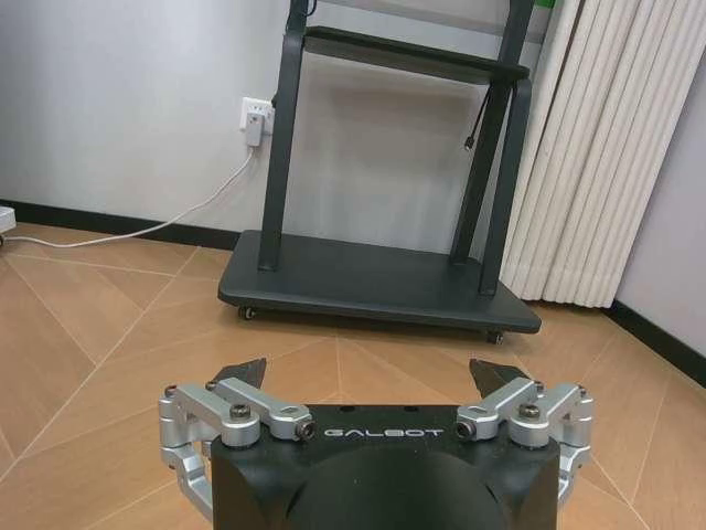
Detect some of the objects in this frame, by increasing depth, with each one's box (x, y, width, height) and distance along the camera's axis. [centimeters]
black rolling stand: [218, 0, 323, 342]; 95.6 cm
white vertical blind: [502, 0, 204, 307]; 111.6 cm
white power adapter: [245, 110, 21, 37]; 114.3 cm
white wall socket: [239, 97, 36, 38]; 115.4 cm

